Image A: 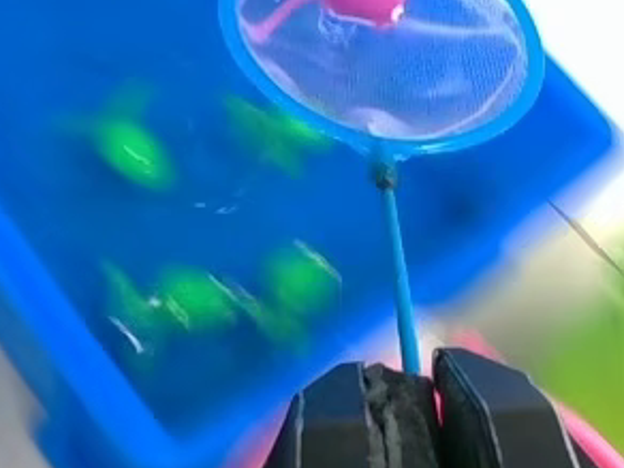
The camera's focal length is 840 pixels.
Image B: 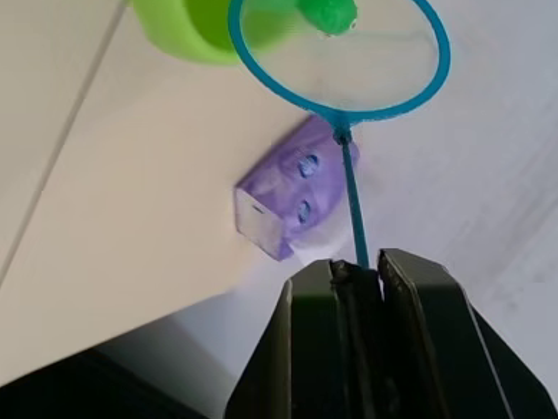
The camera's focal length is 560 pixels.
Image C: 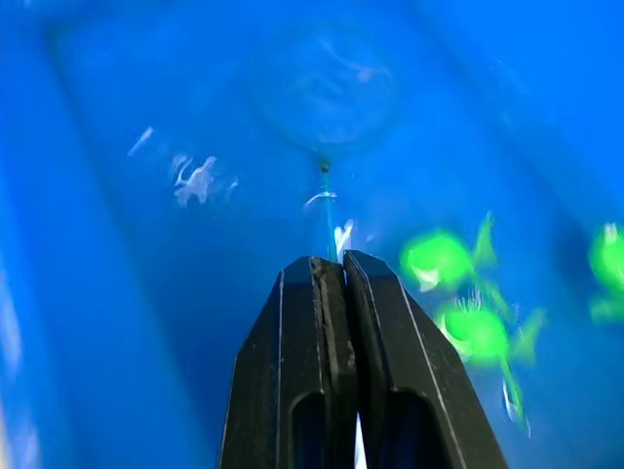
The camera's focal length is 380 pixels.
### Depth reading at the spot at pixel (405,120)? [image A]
Roughly 181 mm.

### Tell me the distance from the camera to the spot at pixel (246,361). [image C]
About 62 mm.

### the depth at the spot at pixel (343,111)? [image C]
Estimated at 166 mm.

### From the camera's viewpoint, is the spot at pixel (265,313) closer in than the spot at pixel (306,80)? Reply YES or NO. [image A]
NO

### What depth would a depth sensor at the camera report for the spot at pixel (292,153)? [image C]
It's roughly 159 mm from the lens.

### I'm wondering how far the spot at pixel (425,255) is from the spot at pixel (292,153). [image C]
They're about 67 mm apart.

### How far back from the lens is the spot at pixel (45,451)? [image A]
It's 241 mm away.

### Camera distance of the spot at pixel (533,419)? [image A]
The spot at pixel (533,419) sits about 70 mm away.

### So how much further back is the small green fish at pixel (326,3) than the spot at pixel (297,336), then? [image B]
That's about 115 mm.

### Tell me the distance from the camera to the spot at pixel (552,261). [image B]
It's about 622 mm away.

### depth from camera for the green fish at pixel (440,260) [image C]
The green fish at pixel (440,260) sits about 146 mm away.

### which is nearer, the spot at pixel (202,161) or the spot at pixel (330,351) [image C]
It's the spot at pixel (330,351).

